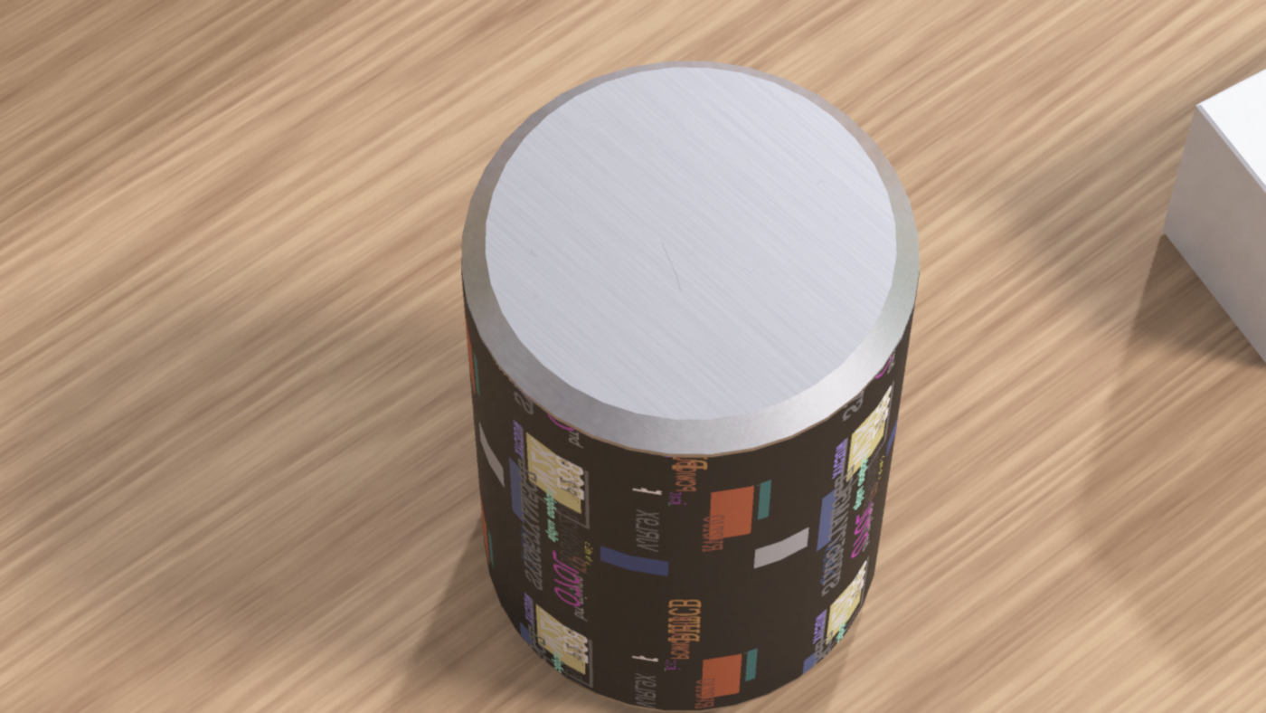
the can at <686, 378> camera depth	0.53 m
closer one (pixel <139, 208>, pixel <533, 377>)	pixel <533, 377>
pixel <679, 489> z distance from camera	0.53 m
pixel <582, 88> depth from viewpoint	0.55 m
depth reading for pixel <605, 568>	0.57 m
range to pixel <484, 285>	0.53 m
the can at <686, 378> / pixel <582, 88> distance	0.06 m
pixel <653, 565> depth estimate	0.56 m
